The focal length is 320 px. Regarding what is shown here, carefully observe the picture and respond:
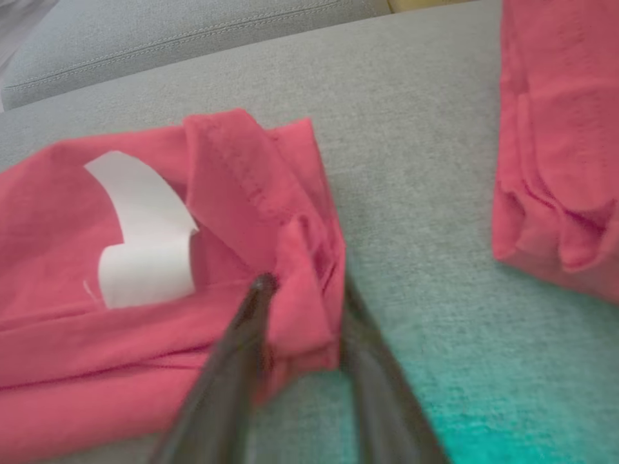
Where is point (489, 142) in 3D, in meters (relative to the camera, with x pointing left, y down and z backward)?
(-0.071, -0.035, -0.131)

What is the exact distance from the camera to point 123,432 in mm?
78

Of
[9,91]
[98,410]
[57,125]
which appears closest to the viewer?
[98,410]

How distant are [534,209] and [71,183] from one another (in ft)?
0.47

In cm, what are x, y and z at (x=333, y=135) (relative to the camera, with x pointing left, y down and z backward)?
(-1.1, -4.3, -14.6)

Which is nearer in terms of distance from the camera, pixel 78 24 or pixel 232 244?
pixel 232 244

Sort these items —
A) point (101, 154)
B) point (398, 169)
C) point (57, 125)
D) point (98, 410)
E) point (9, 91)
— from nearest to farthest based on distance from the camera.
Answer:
point (98, 410) < point (101, 154) < point (398, 169) < point (57, 125) < point (9, 91)

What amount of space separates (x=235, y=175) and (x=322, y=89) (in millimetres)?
100

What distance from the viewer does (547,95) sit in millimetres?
110

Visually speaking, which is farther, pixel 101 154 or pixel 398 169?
pixel 398 169

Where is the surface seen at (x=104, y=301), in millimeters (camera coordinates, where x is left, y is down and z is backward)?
(63, 21, -93)

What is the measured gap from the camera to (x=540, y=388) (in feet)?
0.26

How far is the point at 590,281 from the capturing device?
0.261 feet

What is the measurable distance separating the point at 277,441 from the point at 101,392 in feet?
0.17

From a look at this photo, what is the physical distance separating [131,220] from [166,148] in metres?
0.03

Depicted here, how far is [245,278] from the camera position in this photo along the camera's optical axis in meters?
0.10

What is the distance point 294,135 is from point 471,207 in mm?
65

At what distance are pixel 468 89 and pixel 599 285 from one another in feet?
0.36

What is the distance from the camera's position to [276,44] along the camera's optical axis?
0.24 metres

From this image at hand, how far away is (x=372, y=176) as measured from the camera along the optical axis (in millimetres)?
128

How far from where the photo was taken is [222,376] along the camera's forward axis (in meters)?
0.07

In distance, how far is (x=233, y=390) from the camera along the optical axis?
6.3cm
